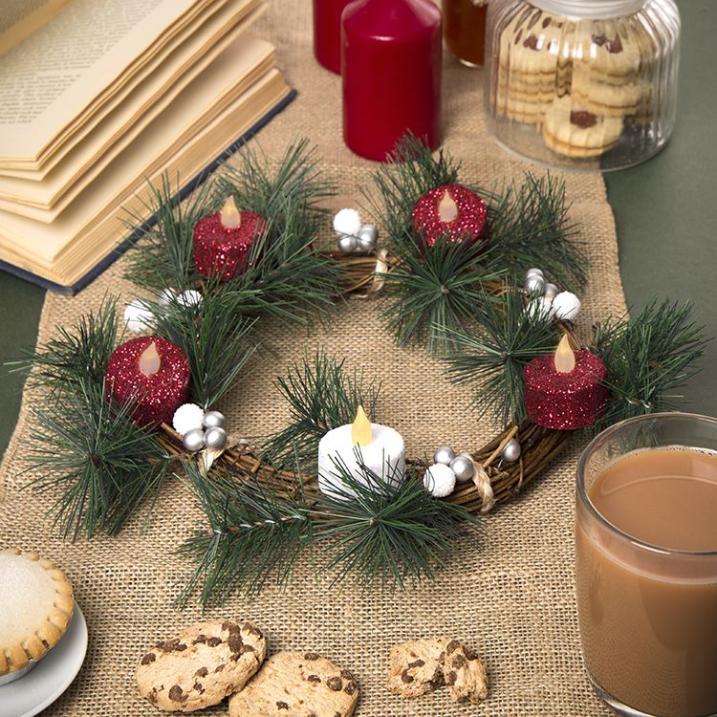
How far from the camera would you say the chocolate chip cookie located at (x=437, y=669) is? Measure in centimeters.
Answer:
70.3 centimeters.
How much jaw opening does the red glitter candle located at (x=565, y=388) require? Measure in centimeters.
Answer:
4.0 centimeters.
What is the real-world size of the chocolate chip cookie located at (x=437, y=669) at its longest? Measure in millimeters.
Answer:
39 millimeters.
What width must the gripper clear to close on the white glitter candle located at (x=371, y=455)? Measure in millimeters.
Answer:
38 millimeters.
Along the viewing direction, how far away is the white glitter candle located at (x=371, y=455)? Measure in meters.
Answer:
0.737 meters.
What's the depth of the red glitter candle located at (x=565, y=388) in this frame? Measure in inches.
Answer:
30.1 inches.
